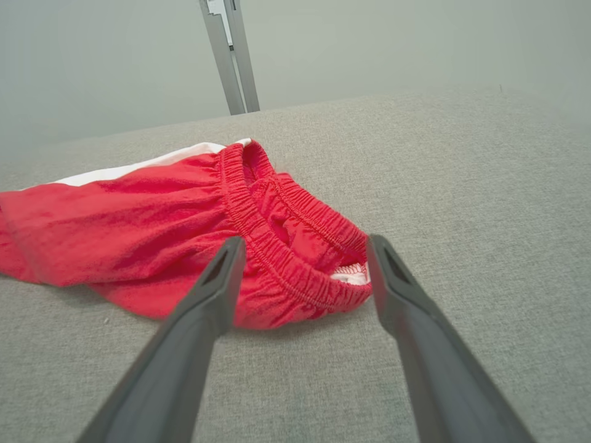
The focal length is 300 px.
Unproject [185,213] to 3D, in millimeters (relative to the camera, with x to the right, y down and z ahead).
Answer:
(-72, -5, 199)

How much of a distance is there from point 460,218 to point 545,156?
5.35 inches

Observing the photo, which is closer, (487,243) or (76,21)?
(487,243)

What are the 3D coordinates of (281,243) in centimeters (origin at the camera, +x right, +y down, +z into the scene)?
(-0.8, 1.3, 18.1)

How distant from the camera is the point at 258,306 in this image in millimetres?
166

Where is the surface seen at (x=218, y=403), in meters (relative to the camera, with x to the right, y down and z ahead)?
(-0.041, 0.097, 0.160)

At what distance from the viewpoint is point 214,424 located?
0.154 metres

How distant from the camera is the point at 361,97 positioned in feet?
1.467

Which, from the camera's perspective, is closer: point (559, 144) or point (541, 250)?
point (541, 250)

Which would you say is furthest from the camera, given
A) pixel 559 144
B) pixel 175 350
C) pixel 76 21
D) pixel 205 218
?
pixel 76 21

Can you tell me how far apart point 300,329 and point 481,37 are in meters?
0.807

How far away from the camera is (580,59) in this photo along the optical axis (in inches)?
28.02

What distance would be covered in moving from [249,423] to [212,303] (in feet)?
0.358

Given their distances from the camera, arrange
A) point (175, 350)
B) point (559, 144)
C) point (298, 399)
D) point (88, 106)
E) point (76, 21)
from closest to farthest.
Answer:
1. point (175, 350)
2. point (298, 399)
3. point (559, 144)
4. point (76, 21)
5. point (88, 106)

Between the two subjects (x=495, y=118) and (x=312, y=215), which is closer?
(x=312, y=215)

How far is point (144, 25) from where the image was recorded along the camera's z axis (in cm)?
61.3

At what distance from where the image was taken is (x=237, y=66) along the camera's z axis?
0.684 meters

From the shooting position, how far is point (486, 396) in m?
0.056

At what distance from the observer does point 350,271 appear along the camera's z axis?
0.647 ft

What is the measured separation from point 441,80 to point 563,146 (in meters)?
0.520

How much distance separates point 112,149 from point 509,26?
0.845m

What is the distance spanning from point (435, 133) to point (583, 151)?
0.136 m

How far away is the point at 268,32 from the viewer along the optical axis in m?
0.645
